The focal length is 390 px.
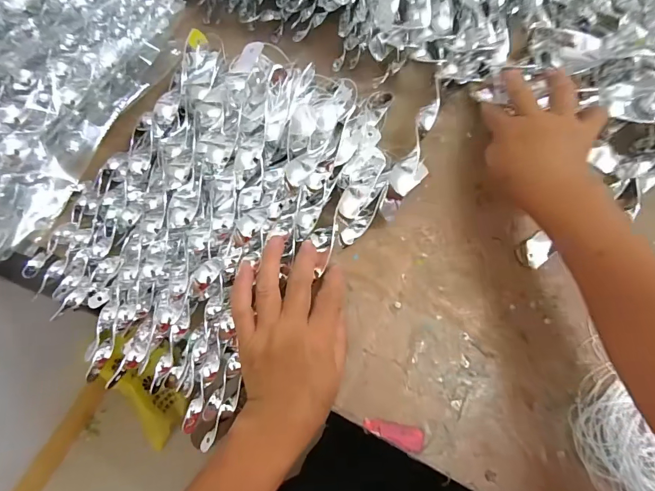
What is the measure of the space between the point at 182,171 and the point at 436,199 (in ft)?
0.822

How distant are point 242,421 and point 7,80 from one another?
331 millimetres

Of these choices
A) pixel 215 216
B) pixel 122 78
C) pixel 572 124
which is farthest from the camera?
pixel 122 78

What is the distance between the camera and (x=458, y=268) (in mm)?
385

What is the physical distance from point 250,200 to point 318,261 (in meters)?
0.080

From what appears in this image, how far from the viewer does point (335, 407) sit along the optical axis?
1.070 feet

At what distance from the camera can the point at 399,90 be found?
1.488 feet

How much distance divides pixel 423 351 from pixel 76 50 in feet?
1.329

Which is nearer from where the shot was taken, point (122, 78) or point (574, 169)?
point (574, 169)

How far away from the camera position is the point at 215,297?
313 millimetres

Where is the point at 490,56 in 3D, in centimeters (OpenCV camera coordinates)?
(16.7, -19.5, 42.0)

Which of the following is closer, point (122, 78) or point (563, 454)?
point (563, 454)

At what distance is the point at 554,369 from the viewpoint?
35.8cm

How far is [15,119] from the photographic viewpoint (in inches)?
11.61

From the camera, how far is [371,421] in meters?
0.326

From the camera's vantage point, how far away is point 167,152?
33.9 cm

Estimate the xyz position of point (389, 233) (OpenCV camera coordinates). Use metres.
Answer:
(0.060, -0.012, 0.390)

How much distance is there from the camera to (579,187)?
328mm

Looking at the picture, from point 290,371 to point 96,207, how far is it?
231mm

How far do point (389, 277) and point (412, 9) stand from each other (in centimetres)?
28.6

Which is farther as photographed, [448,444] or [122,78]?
[122,78]

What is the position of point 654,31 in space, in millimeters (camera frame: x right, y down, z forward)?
(366, -241, 474)

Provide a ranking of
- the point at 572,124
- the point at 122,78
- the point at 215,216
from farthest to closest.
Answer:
the point at 122,78 > the point at 572,124 > the point at 215,216
